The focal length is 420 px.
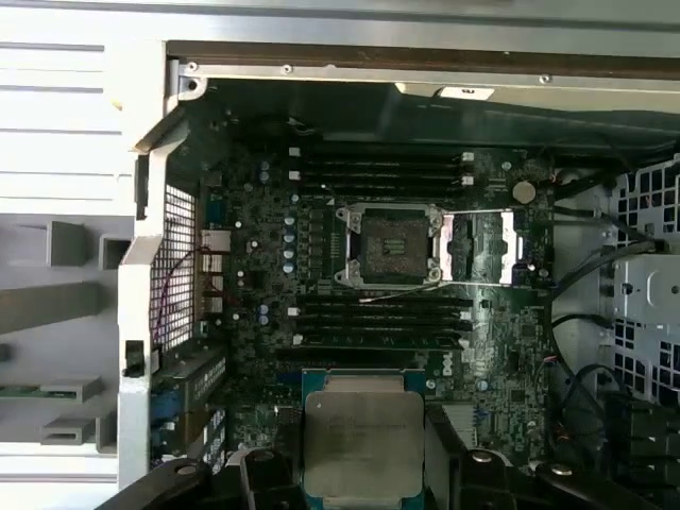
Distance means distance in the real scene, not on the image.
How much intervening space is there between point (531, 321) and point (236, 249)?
269 mm

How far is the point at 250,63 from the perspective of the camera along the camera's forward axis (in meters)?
0.220

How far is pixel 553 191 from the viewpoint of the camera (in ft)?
1.232

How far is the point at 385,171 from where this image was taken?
0.370 metres

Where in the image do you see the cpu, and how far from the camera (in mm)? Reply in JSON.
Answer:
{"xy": [363, 444], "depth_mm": 150}

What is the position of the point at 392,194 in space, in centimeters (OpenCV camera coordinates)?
(4.8, -5.6, 37.0)

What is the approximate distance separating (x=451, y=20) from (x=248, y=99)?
244mm

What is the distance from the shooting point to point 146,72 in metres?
0.219

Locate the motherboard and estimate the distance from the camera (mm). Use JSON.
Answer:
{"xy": [267, 352], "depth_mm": 370}

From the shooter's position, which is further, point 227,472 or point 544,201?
point 544,201

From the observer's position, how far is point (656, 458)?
11.81 inches

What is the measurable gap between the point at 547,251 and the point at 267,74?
0.285 meters

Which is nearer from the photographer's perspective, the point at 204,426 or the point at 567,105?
the point at 567,105

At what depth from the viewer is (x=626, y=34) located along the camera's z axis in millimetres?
400

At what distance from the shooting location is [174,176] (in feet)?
0.925

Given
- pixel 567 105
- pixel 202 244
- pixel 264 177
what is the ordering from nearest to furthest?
pixel 567 105, pixel 202 244, pixel 264 177

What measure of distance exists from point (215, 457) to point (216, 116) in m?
0.258

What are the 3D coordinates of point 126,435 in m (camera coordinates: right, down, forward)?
(-0.110, 0.092, 0.218)

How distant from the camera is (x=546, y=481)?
0.104m
